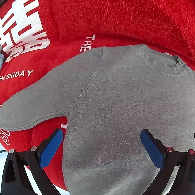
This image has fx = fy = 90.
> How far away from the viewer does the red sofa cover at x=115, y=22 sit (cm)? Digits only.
17.2
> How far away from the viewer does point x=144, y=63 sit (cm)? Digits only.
18.9
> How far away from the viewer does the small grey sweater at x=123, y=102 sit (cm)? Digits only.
16.1
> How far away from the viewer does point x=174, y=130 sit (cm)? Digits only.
13.2
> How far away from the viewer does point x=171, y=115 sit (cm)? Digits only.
14.1
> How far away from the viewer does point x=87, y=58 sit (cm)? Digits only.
21.0
